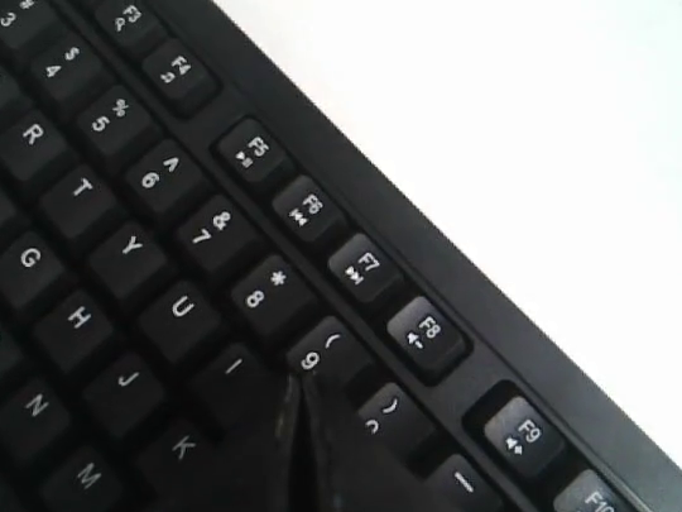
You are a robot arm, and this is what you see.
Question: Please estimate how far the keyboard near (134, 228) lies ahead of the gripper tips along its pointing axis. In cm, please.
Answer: 3.9cm

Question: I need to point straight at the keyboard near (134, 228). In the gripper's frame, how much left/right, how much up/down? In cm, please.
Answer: Left by 3.8cm, then up by 3.4cm

